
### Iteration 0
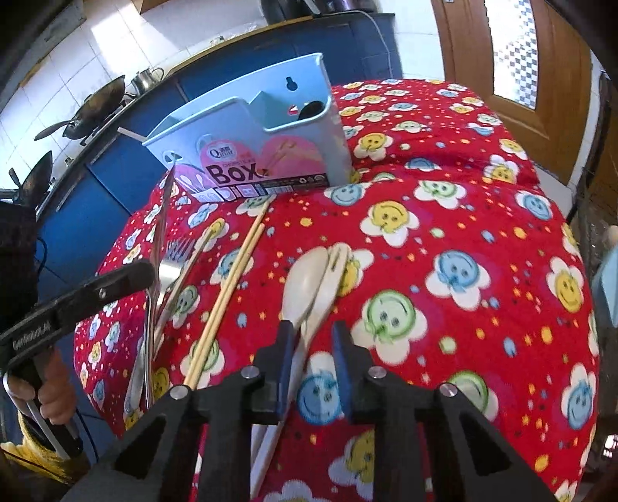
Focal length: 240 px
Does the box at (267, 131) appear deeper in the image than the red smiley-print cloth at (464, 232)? Yes.

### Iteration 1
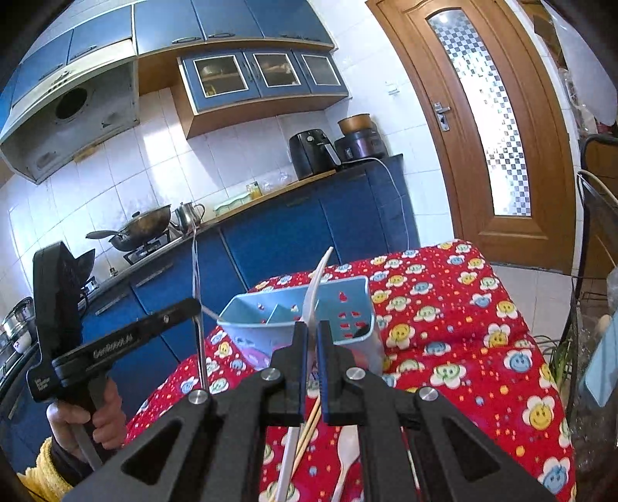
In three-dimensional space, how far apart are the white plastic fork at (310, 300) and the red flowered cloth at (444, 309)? Roughly 25 cm.
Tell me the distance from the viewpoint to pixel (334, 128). Roughly 165 cm.
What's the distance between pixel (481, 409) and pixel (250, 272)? Roughly 85 cm.

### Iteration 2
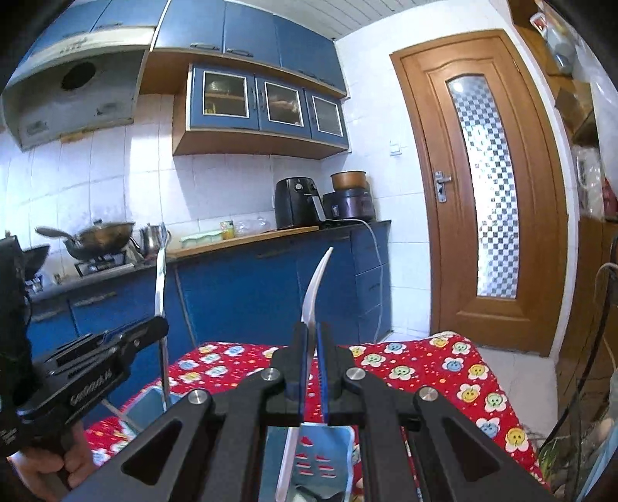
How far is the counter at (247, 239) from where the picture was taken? Roughly 79 cm.
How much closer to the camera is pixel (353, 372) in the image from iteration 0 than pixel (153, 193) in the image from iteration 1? 96 cm.
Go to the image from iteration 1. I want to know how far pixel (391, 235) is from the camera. Roughly 141 cm.
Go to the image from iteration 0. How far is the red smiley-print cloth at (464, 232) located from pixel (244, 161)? Roughly 18 cm.
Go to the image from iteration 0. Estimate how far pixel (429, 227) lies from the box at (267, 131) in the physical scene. Roughly 13 cm.
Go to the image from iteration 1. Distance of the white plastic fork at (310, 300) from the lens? Roughly 15 cm.
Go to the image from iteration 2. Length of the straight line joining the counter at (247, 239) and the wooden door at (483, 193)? Roughly 121 cm.
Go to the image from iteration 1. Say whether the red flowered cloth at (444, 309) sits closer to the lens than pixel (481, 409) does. No.
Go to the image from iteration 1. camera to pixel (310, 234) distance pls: Roughly 104 cm.
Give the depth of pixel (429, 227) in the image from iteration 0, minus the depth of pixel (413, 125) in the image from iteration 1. -105 cm.
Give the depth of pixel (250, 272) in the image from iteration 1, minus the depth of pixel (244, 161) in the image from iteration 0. 71 cm.
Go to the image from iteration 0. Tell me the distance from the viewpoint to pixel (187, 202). Roughly 31 cm.
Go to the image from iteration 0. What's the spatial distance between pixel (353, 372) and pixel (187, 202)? Roughly 33 cm.
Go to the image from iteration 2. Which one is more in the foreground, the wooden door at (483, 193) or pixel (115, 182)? Pixel (115, 182).
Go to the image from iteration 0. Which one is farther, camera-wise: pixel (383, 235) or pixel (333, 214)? Pixel (333, 214).
